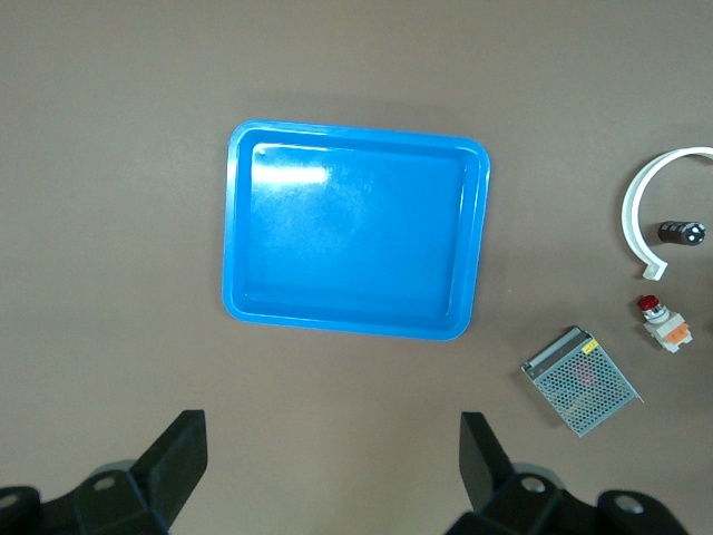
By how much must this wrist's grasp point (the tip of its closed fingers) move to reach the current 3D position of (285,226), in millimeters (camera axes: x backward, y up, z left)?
(-425, 124, 91)

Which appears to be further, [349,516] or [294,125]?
[349,516]

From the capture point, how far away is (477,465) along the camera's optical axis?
12.6 cm

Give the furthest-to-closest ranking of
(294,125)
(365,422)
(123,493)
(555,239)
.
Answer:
(365,422) → (555,239) → (294,125) → (123,493)

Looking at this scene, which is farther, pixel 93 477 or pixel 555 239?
pixel 555 239

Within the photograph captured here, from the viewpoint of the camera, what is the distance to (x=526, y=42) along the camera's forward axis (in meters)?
0.55

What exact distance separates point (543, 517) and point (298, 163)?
0.54 metres

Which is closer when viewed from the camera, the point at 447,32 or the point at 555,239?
the point at 447,32

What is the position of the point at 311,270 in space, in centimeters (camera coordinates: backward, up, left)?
(-59.8, 0.3, 6.7)

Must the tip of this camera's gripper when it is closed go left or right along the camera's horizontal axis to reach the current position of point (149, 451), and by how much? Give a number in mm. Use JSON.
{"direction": "left", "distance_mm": 49}

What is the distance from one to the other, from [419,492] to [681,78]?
675mm

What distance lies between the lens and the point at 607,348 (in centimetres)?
61.1

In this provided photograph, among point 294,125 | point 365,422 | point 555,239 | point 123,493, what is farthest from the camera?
point 365,422

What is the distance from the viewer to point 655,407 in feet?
2.05

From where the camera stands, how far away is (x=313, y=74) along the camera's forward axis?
55.9 cm

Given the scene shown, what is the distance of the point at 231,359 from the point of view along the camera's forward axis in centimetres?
62.0

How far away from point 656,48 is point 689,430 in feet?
1.76

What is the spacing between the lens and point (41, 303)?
0.61 meters

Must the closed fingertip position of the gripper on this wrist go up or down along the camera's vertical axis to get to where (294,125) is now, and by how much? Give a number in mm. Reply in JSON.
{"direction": "up", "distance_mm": 247}

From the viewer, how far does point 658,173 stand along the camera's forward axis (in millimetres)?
573

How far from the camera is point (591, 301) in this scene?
601 millimetres

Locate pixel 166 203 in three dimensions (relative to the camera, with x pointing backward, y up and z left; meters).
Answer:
(-0.587, 0.094, 0.264)

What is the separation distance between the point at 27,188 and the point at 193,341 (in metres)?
0.31

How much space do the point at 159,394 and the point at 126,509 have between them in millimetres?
605

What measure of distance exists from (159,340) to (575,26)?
0.70m

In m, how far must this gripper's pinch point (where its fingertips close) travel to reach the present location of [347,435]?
0.51

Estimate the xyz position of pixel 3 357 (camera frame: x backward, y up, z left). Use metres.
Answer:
(-0.624, -0.124, 0.519)
